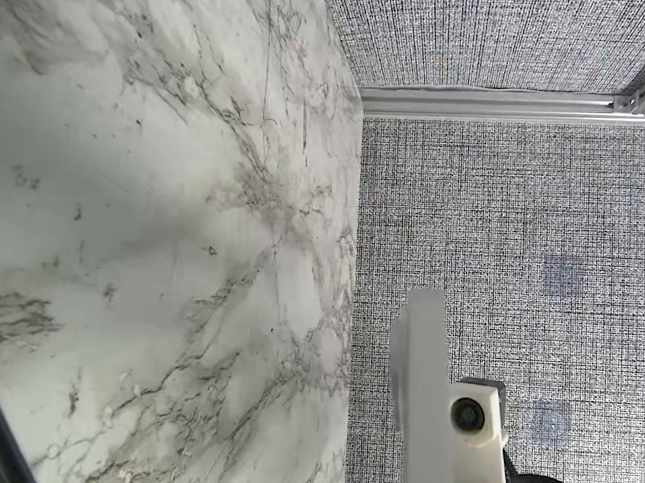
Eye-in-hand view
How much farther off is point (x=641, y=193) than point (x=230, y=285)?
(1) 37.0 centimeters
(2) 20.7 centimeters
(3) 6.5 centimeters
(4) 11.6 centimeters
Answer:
1
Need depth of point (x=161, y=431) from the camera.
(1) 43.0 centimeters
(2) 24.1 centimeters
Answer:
2
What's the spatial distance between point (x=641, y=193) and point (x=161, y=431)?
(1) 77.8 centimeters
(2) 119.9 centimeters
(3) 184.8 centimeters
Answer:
1
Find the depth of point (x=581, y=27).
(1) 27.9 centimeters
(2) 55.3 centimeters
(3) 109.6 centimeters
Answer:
2
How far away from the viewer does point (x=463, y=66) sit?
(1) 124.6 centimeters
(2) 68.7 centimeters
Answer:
2
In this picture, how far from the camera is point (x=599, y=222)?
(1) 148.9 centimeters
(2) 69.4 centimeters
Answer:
2
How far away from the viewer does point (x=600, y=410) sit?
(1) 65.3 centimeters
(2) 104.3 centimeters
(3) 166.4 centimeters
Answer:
1
